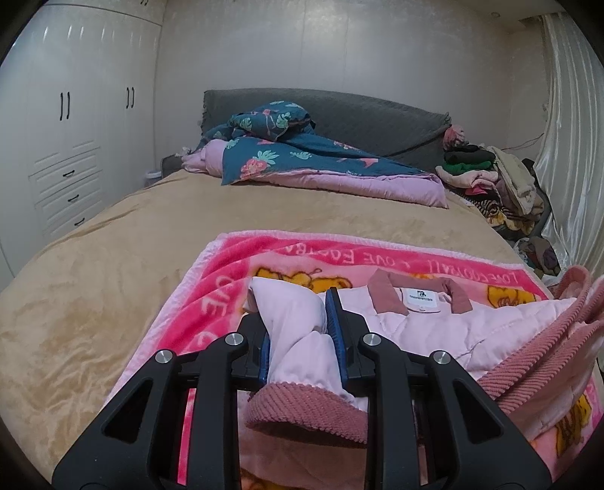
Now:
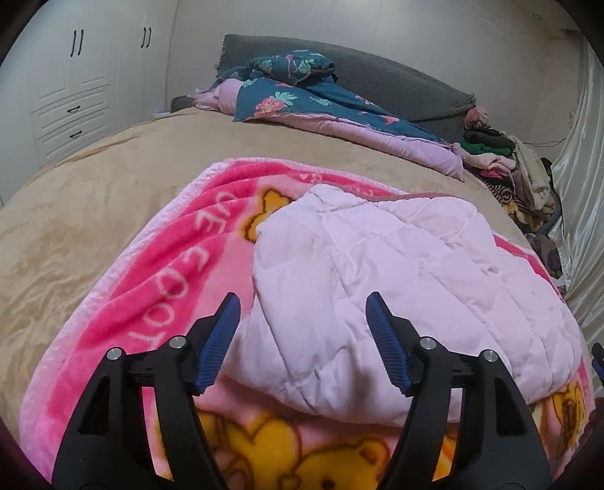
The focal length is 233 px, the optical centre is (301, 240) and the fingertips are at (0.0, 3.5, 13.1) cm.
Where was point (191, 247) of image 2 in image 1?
[202, 331]
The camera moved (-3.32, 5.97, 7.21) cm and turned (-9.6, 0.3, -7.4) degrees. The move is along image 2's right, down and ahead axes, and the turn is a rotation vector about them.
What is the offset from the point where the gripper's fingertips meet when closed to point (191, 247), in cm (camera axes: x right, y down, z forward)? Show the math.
In image 1: (202, 331)
Lens distortion: too large to triangulate
Estimated depth: about 27.6 cm
Right of the camera: about -14.1 cm
Down from the camera: about 0.9 cm
Offset = (right, down, depth) - fingertips = (-14.1, 0.9, 27.6) - (0.0, 3.5, 13.1) = (-14.1, -2.6, 14.5) cm
Between the fingers? no
